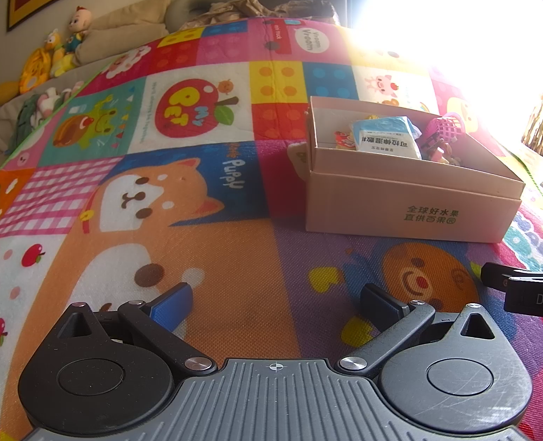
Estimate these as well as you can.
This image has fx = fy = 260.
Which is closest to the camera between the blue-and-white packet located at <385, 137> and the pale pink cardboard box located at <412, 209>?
pale pink cardboard box
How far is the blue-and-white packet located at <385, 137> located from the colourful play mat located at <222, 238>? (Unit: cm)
17.7
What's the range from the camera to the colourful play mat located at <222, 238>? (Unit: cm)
20.1
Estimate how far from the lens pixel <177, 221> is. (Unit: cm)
21.7
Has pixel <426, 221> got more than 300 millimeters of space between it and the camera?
Nope
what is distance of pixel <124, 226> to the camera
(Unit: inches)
8.3
